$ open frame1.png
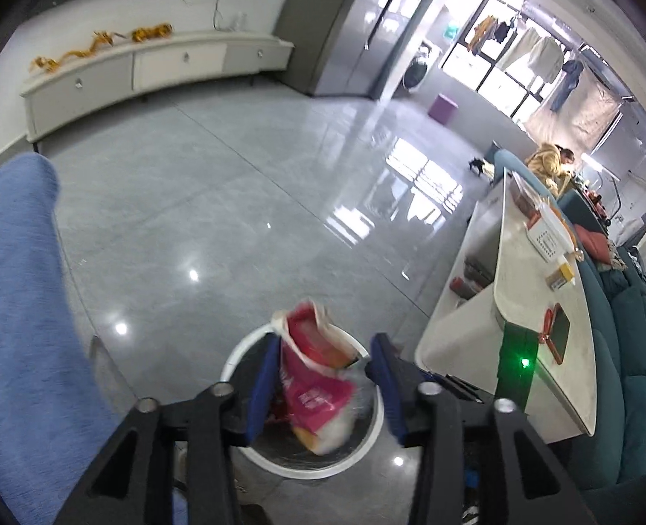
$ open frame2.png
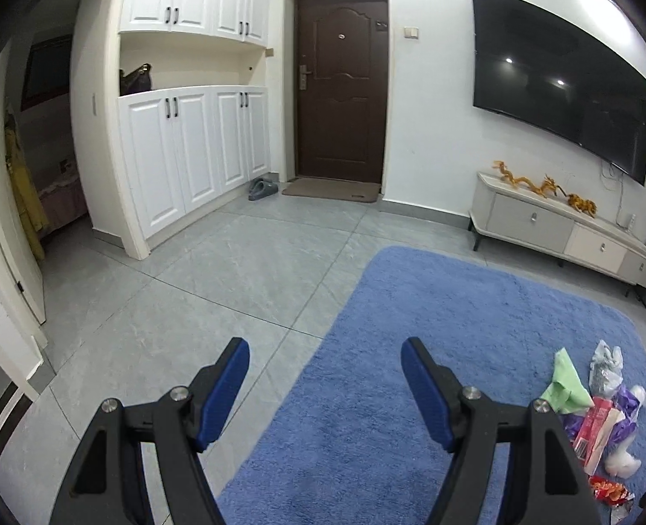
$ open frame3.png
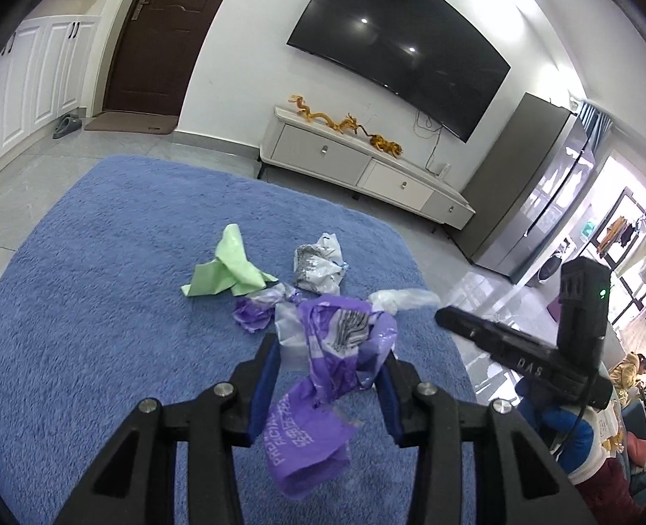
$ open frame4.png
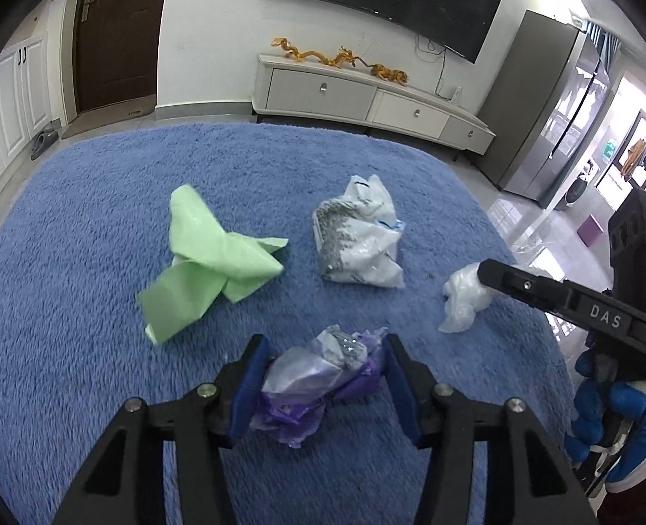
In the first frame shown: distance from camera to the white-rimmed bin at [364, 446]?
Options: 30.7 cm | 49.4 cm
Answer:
30.7 cm
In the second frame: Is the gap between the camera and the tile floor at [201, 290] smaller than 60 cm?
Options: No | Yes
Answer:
No
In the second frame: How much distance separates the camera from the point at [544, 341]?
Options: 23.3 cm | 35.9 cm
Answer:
23.3 cm
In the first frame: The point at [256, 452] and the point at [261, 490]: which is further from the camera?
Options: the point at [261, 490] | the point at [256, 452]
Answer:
the point at [261, 490]
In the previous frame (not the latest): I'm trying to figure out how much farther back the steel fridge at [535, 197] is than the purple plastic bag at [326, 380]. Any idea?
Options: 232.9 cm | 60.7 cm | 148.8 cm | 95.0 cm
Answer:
148.8 cm
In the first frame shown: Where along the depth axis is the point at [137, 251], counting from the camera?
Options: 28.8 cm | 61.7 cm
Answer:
61.7 cm
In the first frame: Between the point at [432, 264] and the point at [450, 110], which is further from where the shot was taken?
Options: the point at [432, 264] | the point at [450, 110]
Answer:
the point at [450, 110]
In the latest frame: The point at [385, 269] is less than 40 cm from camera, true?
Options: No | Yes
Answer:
Yes
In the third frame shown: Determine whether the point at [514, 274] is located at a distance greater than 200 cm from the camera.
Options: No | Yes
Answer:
Yes
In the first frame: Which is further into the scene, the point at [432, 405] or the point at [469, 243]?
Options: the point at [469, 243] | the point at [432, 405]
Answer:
the point at [469, 243]
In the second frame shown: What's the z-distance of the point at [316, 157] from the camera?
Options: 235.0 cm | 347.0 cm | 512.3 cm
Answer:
235.0 cm
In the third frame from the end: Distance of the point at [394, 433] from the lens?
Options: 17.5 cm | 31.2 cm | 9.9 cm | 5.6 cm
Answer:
17.5 cm
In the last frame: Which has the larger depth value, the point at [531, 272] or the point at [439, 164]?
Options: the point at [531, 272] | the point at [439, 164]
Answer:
the point at [439, 164]
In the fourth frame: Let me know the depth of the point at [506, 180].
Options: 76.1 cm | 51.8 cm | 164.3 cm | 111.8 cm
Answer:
164.3 cm
